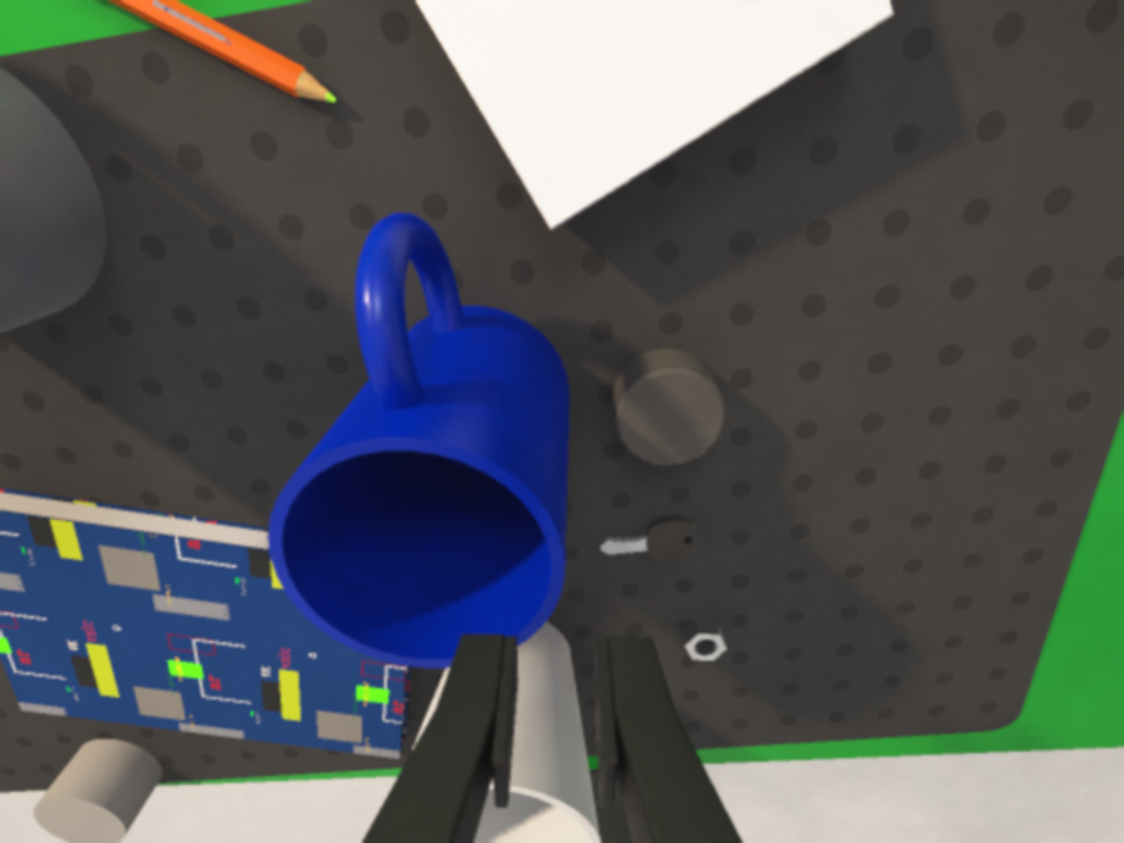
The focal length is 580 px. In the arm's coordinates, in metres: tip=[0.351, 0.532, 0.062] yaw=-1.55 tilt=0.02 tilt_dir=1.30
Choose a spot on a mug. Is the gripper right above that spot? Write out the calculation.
Mug: at (420, 515)
Spot straight below the gripper: (558, 594)
Error right in the image ≈ -0.046 m
Error up in the image ≈ -0.019 m, ignoring height (the point only appears above the landing spot because of the viewpoint)
Image right, in the arm's axes = (cos(yaw), sin(yaw)) = (cos(-1.55), sin(-1.55)) = (0.021, -1.000)
Image up, in the arm's axes = (-sin(yaw), cos(yaw)) = (1.000, 0.021)
Move = error right * image right + error up * image up = -0.046 * (0.021, -1.000) + (-0.019) * (1.000, 0.021) = (-0.020, 0.046) m
Target = tip + move = (0.351, 0.532) + (-0.020, 0.046) = (0.331, 0.578) m
Length of the move = sqrt((-0.020)^2 + 0.046^2) = 0.050 m
Lined up (within 0.02 m)? 0.050 >= 0.02, so no
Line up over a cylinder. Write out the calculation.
Cylinder: at (668, 408)
Spot straight below the gripper: (558, 594)
Error right in the image ≈ 0.033 m
Error up in the image ≈ 0.013 m
Image right, in the arm's axes = (cos(yaw), sin(yaw)) = (cos(-1.55), sin(-1.55)) = (0.021, -1.000)
Image up, in the arm's axes = (-sin(yaw), cos(yaw)) = (1.000, 0.021)
Move = error right * image right + error up * image up = 0.033 * (0.021, -1.000) + 0.013 * (1.000, 0.021) = (0.014, -0.033) m
Target = tip + move = (0.351, 0.532) + (0.014, -0.033) = (0.365, 0.499) m
Length of the move = sqrt(0.014^2 + (-0.033)^2) = 0.036 m
Lined up before the move (within 0.02 m)? 0.036 >= 0.02, so no
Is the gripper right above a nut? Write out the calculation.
Nut: at (706, 645)
Spot straight below the gripper: (558, 594)
Error right in the image ≈ 0.067 m
Error up in the image ≈ -0.113 m
Image right, in the arm's axes = (cos(yaw), sin(yaw)) = (cos(-1.55), sin(-1.55)) = (0.021, -1.000)
Image up, in the arm's axes = (-sin(yaw), cos(yaw)) = (1.000, 0.021)
Move = error right * image right + error up * image up = 0.067 * (0.021, -1.000) + (-0.113) * (1.000, 0.021) = (-0.112, -0.069) m
Target = tip + move = (0.351, 0.532) + (-0.112, -0.069) = (0.239, 0.463) m
Length of the move = sqrt((-0.112)^2 + (-0.069)^2) = 0.132 m
Lined up (within 0.02 m)? 0.132 >= 0.02, so no
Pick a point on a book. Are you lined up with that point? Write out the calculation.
Book: at (178, 631)
Spot straight below the gripper: (558, 594)
Error right in the image ≈ -0.165 m
Error up in the image ≈ -0.104 m
Image right, in the arm's axes = (cos(yaw), sin(yaw)) = (cos(-1.55), sin(-1.55)) = (0.021, -1.000)
Image up, in the arm's axes = (-sin(yaw), cos(yaw)) = (1.000, 0.021)
Move = error right * image right + error up * image up = -0.165 * (0.021, -1.000) + (-0.104) * (1.000, 0.021) = (-0.107, 0.163) m
Target = tip + move = (0.351, 0.532) + (-0.107, 0.163) = (0.244, 0.695) m
Length of the move = sqrt((-0.107)^2 + 0.163^2) = 0.195 m
Lined up (within 0.02 m)? 0.195 >= 0.02, so no
